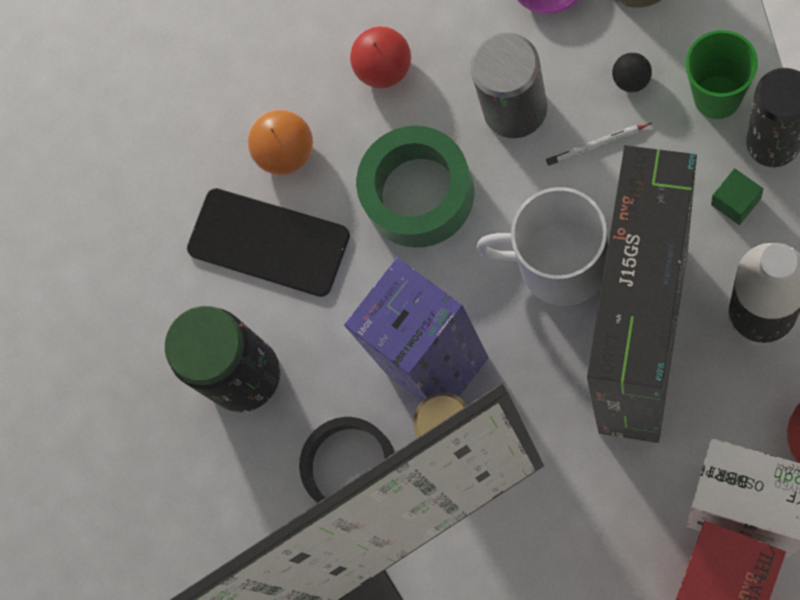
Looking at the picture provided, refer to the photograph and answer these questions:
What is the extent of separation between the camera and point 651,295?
1187 mm

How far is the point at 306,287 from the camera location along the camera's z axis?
60.24 inches

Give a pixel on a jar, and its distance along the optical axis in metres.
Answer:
(222, 358), 1.376 metres

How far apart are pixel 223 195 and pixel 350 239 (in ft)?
0.466

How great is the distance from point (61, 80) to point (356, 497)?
814mm

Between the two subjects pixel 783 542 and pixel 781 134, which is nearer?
pixel 783 542

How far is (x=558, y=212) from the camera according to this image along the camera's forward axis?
1476mm

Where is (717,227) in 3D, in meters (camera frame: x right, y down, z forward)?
(0.311, -0.071, 1.487)

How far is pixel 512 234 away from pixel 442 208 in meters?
0.105

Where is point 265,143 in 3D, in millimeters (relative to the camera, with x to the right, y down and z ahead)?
(-135, -157, 1519)

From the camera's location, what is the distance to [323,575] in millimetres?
1175

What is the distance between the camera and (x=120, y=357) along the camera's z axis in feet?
5.093

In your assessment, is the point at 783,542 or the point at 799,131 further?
the point at 799,131

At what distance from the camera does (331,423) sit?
4.843 feet

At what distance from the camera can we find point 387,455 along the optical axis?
4.790 feet

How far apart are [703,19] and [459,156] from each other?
291 millimetres

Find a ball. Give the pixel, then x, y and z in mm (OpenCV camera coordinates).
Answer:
(632, 72), at (230, -225, 1498)

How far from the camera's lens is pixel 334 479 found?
58.55 inches

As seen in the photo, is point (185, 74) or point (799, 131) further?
point (185, 74)
